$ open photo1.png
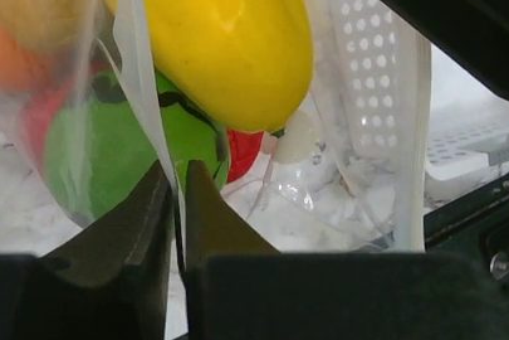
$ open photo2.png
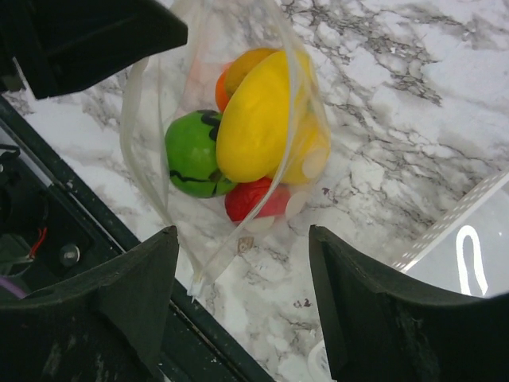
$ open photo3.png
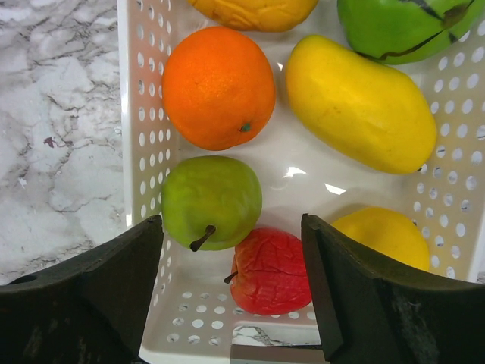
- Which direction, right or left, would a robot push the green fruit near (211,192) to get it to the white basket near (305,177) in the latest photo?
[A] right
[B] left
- A
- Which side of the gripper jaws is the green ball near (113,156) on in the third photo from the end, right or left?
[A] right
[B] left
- B
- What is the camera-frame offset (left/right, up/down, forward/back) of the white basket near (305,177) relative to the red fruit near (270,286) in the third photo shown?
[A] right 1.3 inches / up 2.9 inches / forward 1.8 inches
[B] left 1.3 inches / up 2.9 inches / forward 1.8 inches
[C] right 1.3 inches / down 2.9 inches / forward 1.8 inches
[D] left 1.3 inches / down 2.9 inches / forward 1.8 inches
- A
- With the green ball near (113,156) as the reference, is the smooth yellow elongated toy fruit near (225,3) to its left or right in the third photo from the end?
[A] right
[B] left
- A
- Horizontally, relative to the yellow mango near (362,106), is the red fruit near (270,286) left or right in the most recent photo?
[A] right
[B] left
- B
